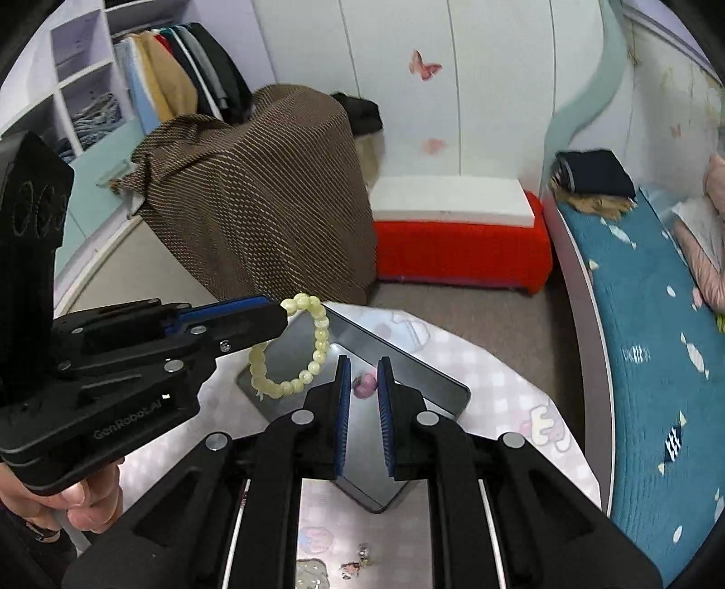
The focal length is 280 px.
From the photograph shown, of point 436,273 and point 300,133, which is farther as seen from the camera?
point 436,273

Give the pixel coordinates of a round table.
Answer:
(494,385)

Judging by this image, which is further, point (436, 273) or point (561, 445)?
point (436, 273)

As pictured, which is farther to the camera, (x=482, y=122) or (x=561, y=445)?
(x=482, y=122)

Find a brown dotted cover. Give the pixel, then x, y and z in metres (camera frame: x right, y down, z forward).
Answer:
(268, 190), at (-0.197, -0.218, 0.535)

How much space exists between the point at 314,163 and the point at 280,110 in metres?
0.17

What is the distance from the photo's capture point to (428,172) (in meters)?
1.13

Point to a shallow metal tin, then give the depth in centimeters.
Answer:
(407, 362), 17.9 centimeters

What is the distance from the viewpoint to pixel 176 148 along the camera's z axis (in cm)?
56.1

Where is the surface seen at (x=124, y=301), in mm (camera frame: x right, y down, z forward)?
(-691, 18, 597)

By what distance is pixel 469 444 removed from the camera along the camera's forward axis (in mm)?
67

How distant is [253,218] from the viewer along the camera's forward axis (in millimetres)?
538

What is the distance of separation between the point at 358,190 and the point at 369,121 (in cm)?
29.5

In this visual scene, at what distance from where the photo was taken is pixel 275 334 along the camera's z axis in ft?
0.42

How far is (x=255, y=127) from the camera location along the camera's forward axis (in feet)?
1.66

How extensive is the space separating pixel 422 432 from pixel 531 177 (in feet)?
4.20

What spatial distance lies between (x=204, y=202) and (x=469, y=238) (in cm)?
84.0

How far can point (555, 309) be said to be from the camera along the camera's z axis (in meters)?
0.99

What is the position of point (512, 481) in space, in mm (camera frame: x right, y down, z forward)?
(38, 48, 52)

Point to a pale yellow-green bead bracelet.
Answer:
(290,349)

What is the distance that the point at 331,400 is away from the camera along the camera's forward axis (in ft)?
0.31

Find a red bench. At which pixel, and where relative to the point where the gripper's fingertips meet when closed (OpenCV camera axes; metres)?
(458,244), offset (0.349, -0.220, 0.838)
